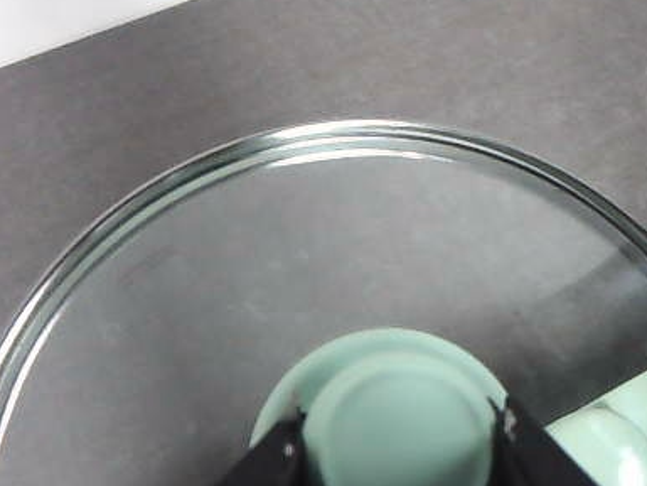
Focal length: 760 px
Q: what depth is the point at (53, 350) at
A: Close to 0.160 m.
Q: need distance the point at (53, 350) to the point at (39, 346)
A: About 0.003 m, straight-line.
Q: If you measured straight from the point at (361, 63) to the point at (184, 54) with a ruler, what would you get?
A: Around 0.120 m, point to point.
Q: Judge whether the point at (39, 346) lies more than 0.3 m away from the camera. (Y/N)
A: N
Q: need distance the point at (118, 459) to the point at (12, 437)
A: Straight line: 0.284 m.
Q: Is the point at (184, 54) more in the foreground than the point at (273, 302)? (Y/N)
A: N
Q: Camera-wise, the point at (12, 437) or the point at (361, 63), which is closer?
A: Pretty sure it's the point at (12, 437).
Q: Could you check if the point at (118, 459) is closer to the camera than 0.7 m? (Y/N)
A: Y
